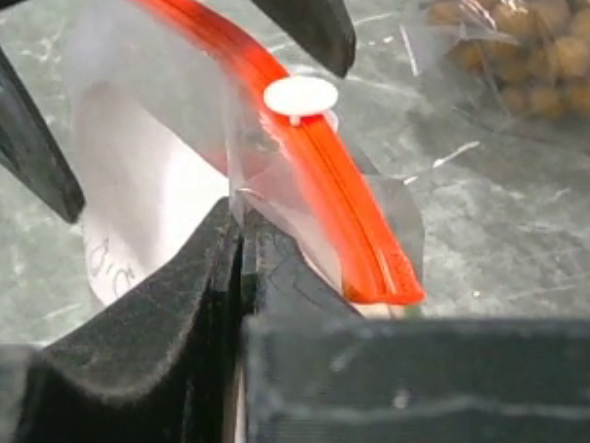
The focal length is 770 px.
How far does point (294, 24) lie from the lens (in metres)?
0.200

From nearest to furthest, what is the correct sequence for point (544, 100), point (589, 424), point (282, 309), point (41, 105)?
1. point (589, 424)
2. point (282, 309)
3. point (544, 100)
4. point (41, 105)

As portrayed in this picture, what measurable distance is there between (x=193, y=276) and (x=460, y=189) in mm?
338

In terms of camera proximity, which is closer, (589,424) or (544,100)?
(589,424)

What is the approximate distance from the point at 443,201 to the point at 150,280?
0.335m

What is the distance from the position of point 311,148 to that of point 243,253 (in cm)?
4.1

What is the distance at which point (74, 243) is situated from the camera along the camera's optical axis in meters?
0.449

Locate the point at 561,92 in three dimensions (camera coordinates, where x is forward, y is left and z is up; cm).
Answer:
(39.9, -14.1, 6.8)

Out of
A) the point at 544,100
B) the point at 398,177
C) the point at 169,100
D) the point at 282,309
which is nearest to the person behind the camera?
the point at 282,309

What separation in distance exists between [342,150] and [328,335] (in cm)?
11.3

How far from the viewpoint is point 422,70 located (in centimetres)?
46.8

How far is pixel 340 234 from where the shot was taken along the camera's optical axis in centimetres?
13.1

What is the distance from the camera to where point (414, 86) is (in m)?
0.466

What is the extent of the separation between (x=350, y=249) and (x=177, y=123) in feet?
0.214

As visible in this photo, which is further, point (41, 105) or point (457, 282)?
point (41, 105)

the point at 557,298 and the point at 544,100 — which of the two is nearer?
the point at 557,298

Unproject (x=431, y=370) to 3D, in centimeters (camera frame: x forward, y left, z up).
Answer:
(3.5, -0.6, -0.6)

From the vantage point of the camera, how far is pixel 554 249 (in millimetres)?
394

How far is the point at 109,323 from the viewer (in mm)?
86

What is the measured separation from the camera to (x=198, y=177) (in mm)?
167

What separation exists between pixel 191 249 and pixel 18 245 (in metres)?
0.373

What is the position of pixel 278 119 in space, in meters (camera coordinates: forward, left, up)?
(0.157, 0.003, 0.021)

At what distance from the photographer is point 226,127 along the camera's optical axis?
0.165m
